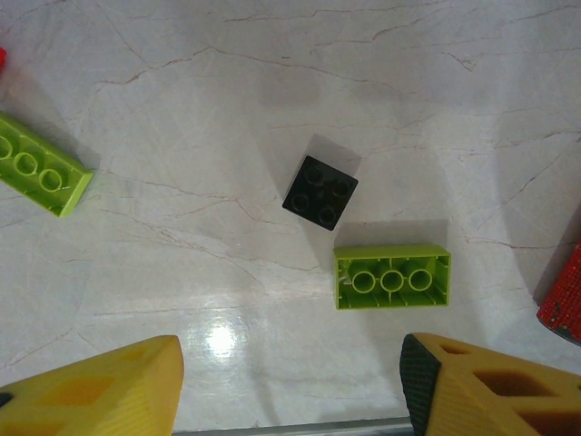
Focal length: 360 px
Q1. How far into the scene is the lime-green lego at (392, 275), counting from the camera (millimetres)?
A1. 208 mm

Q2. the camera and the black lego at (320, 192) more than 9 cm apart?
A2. yes

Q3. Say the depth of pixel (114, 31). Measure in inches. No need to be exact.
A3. 8 in

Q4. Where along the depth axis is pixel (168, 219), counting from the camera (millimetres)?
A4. 218 mm

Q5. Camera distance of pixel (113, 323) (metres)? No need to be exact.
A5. 0.23 m

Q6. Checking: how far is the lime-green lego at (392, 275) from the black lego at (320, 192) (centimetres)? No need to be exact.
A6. 7 cm

